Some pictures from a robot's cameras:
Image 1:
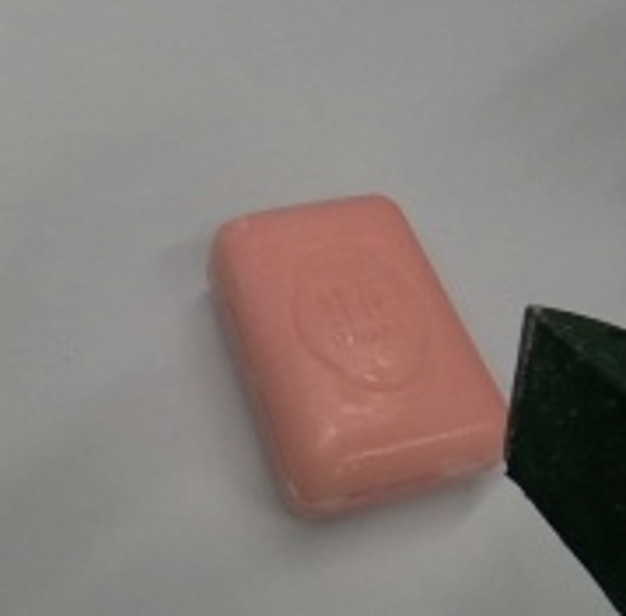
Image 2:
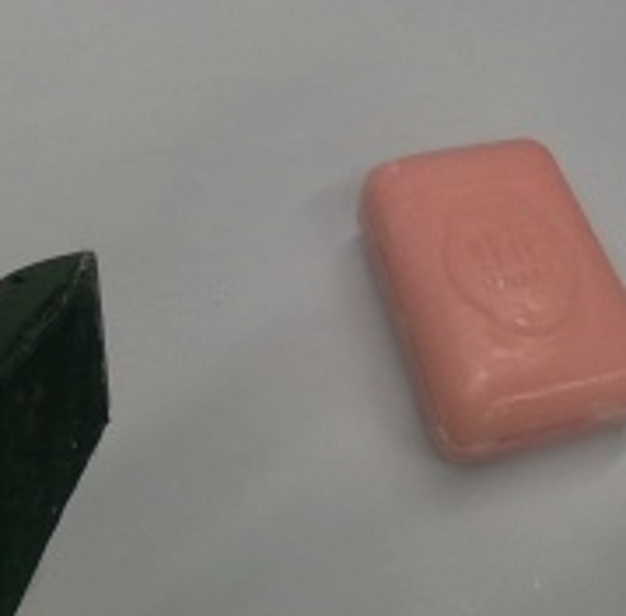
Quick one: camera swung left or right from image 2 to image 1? right
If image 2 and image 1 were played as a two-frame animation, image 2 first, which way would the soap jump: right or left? left
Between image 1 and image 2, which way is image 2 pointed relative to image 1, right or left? left
